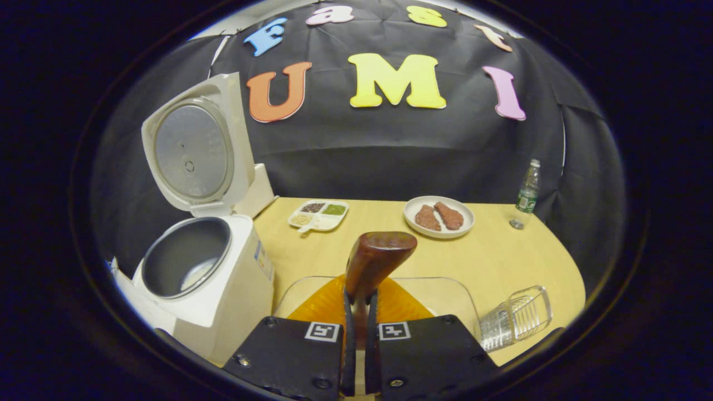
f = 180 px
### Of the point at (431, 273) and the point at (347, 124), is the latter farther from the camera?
yes

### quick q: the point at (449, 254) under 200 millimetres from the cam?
no

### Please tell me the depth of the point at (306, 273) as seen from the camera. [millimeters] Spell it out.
three hundred twenty-eight millimetres

